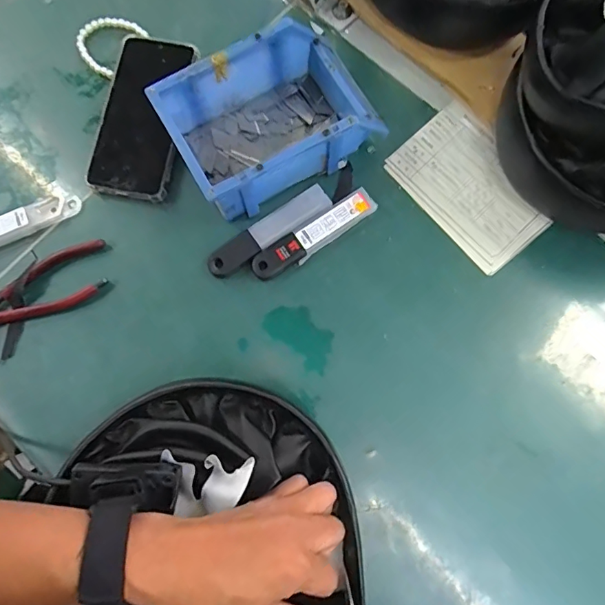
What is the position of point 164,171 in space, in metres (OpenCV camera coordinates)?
(-0.132, -0.126, 0.465)

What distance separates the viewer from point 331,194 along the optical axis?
48.0 cm

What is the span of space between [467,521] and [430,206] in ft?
0.930

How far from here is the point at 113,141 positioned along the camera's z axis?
479mm

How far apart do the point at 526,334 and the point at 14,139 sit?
537 millimetres

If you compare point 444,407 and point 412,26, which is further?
point 412,26

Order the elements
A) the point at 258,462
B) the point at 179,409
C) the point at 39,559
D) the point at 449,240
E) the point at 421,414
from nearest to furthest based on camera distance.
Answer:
1. the point at 39,559
2. the point at 258,462
3. the point at 179,409
4. the point at 421,414
5. the point at 449,240

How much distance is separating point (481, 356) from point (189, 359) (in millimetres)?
261

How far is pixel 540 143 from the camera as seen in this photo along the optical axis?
40.5 centimetres

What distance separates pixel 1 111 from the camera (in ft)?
1.635

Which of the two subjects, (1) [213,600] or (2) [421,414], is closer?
(1) [213,600]

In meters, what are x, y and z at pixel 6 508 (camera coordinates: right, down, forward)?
(-0.171, 0.119, 0.281)

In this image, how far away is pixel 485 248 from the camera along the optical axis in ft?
1.494

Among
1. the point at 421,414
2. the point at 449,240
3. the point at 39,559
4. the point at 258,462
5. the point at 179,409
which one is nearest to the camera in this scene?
the point at 39,559

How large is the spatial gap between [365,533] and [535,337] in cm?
22.6

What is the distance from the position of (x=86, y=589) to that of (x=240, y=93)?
416 mm

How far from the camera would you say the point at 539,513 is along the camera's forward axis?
40.7 centimetres

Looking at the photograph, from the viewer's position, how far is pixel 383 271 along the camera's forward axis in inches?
17.69

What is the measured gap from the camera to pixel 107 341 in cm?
44.6

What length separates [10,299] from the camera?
449 mm

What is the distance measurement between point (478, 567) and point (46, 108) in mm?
595

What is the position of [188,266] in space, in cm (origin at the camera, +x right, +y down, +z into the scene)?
(-10.7, -3.4, 45.3)

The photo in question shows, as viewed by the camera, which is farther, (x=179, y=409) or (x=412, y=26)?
(x=412, y=26)
